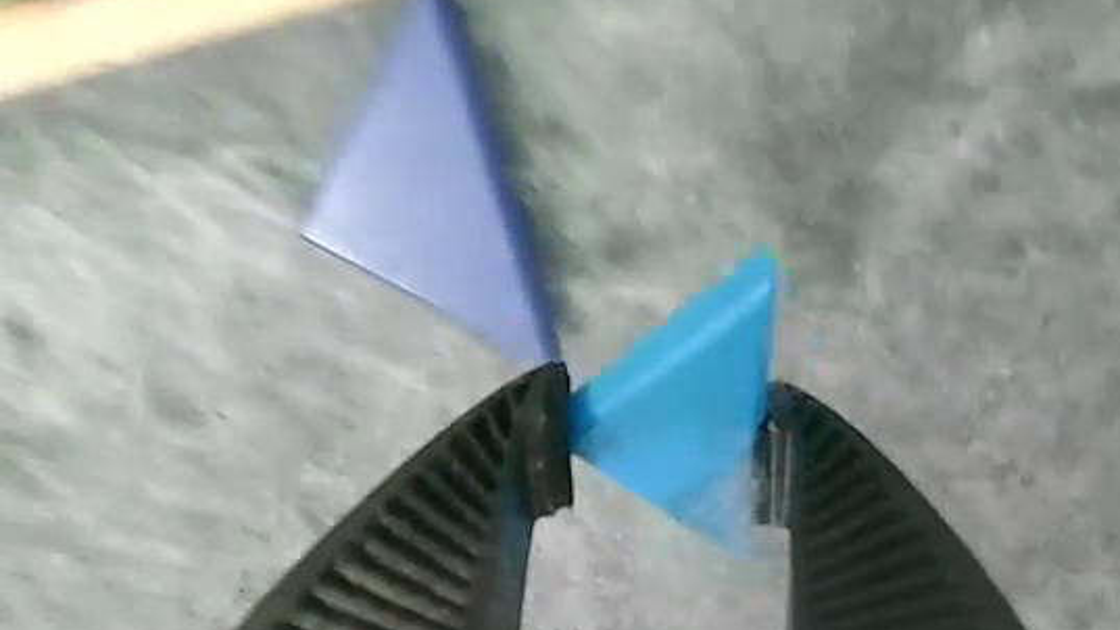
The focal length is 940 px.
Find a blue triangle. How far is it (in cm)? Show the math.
Location: (420, 207)
Endpoints: (308, 222), (501, 162)
Size in the image = sqrt((501 - 308)**2 + (222 - 162)**2) = 202 px
Physical size ~ 3.3 cm
Distance = focal length * physical size / size in the image = 940 * 3.3 / 202 = 15.4 cm
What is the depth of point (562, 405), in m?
0.121
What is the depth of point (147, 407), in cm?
18.3
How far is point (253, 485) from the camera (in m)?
0.191
